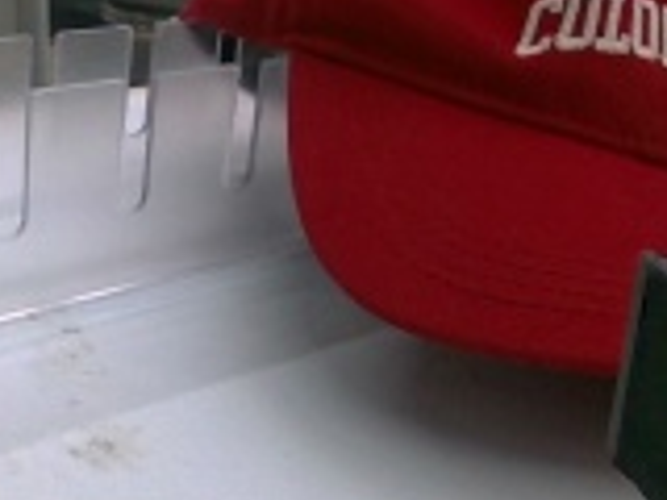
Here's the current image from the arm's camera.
Let me know the depth of the surface at (398, 260).
Options: 22.3 centimetres | 14.3 centimetres

22.3 centimetres

Calculate the distance from the surface at (277, 118) to the surface at (606, 447).
Options: 27.5 centimetres | 113.0 centimetres | 13.6 centimetres | 55.8 centimetres

13.6 centimetres

Determine whether the surface at (85, 485) is located at a distance greater than 10 centimetres from the camera.
Options: No | Yes

Yes

How far off is the surface at (473, 239) from whoever took this picture?
Options: 13.2 centimetres | 22.6 centimetres

22.6 centimetres

I need to know if the surface at (114, 460) is closer than 9 centimetres to the camera.
Options: Yes | No

No

Which is nearer to us in this shot, the surface at (606, 447) or the surface at (277, 118)?
Options: the surface at (606, 447) | the surface at (277, 118)

the surface at (606, 447)

Tell me if the surface at (448, 335) is nearer to the camera than 27 centimetres.
Options: No | Yes

Yes

